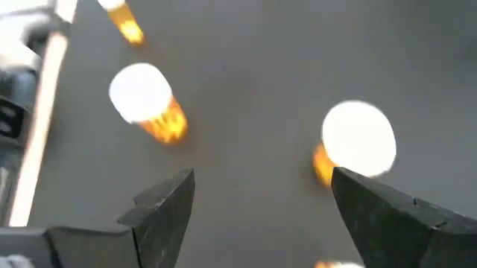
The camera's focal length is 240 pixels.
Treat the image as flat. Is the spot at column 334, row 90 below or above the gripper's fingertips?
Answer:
above
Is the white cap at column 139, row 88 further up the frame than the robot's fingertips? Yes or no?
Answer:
yes
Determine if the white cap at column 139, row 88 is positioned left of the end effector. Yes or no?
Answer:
yes
